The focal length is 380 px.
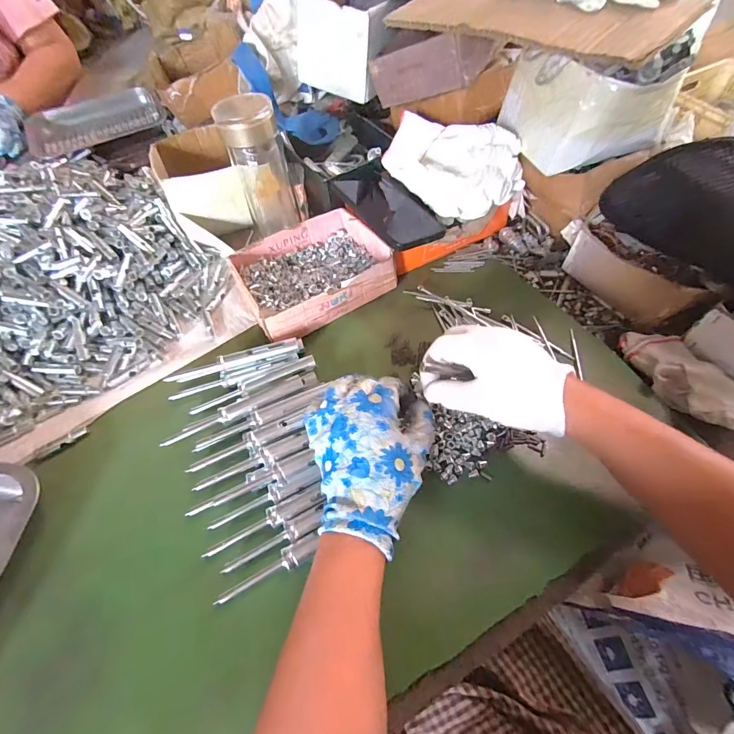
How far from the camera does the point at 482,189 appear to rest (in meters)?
0.442

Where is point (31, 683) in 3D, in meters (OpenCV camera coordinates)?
(-0.258, 0.243, 0.290)

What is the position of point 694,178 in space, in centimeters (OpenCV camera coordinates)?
(31.8, -18.3, 36.6)

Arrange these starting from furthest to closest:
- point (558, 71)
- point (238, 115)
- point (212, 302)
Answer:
point (212, 302)
point (238, 115)
point (558, 71)

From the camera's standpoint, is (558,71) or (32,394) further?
(32,394)

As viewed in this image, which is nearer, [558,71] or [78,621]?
[78,621]

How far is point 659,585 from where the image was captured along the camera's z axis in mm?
418

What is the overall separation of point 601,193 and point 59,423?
66.0cm

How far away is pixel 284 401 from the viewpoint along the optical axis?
0.386 m

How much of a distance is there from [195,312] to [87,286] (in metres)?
0.131

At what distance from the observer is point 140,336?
0.460m

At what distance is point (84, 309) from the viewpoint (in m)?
0.464

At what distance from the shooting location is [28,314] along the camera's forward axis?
0.446 m

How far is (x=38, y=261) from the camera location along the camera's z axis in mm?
464

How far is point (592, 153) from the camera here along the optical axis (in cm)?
40.3

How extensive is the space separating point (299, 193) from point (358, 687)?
22.07 inches

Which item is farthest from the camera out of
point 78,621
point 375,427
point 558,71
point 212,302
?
point 212,302

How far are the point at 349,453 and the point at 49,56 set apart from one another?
44.42 inches

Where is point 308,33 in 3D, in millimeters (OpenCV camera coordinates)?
(-80, -455, 513)

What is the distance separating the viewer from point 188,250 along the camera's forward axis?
0.530 metres

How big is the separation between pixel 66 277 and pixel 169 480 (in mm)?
299

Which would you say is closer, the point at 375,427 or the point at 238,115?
the point at 375,427

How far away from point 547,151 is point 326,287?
0.289 m
